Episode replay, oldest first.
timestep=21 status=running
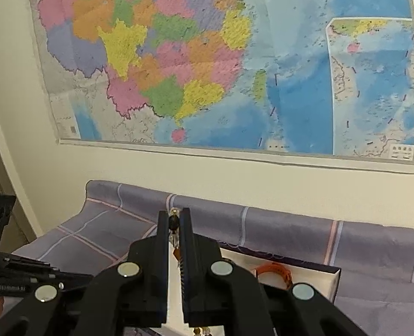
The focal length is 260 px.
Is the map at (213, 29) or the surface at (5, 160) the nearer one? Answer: map at (213, 29)
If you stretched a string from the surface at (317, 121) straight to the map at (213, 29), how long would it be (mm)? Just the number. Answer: 206
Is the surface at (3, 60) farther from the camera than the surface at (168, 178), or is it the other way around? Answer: surface at (3, 60)
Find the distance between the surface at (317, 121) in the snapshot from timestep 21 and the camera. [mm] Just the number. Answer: 349
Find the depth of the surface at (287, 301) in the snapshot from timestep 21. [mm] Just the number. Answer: 68
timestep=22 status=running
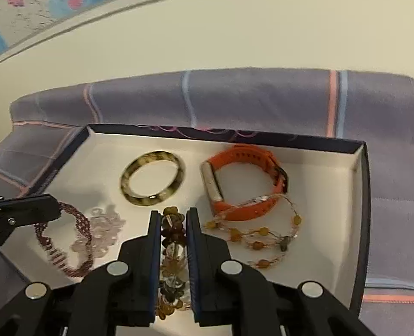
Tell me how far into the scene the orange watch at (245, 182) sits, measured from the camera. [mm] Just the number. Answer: 214
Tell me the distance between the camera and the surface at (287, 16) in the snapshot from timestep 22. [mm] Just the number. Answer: 211
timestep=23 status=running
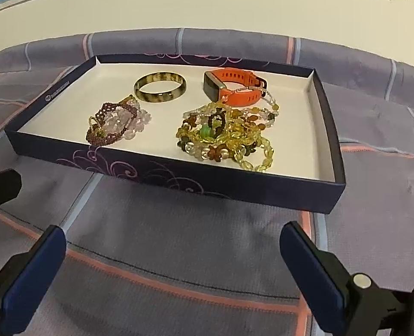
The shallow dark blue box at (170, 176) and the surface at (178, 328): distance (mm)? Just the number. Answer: 101
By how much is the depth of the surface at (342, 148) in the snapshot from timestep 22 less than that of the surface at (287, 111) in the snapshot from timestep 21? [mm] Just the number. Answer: 181
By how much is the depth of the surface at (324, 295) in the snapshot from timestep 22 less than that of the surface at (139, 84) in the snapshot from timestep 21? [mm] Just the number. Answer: 418
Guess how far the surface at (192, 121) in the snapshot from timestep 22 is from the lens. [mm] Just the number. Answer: 318
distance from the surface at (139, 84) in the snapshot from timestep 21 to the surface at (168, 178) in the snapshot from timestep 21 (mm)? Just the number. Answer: 208
